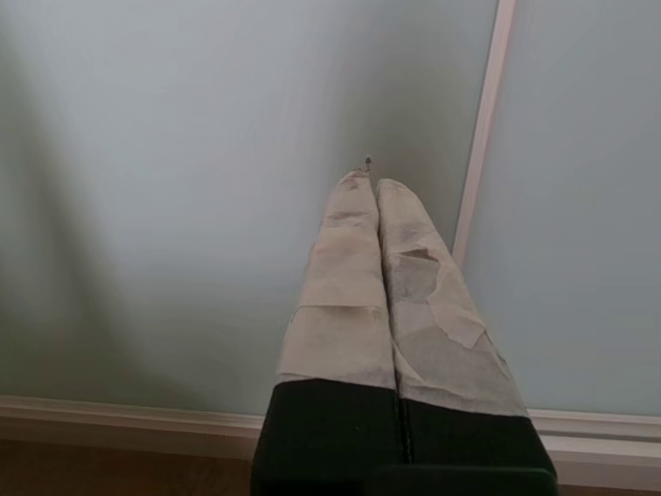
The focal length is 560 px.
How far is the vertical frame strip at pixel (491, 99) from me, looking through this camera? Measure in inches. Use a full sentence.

The vertical frame strip at pixel (491, 99) has a depth from the camera of 17.6 inches.

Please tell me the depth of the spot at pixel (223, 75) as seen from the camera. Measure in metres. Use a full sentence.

The distance from the camera to the spot at pixel (223, 75) is 0.443 metres.

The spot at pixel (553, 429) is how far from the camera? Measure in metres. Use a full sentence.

The distance from the camera to the spot at pixel (553, 429) is 0.753 metres.

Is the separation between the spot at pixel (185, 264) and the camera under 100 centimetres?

Yes

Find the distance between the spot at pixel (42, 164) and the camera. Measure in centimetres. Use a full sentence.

In this image, the depth of the spot at pixel (42, 164) is roughly 51.1 centimetres.

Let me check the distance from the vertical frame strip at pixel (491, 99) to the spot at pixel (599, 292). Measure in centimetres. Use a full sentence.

The straight-line distance between the vertical frame strip at pixel (491, 99) and the spot at pixel (599, 292) is 25.3 centimetres.

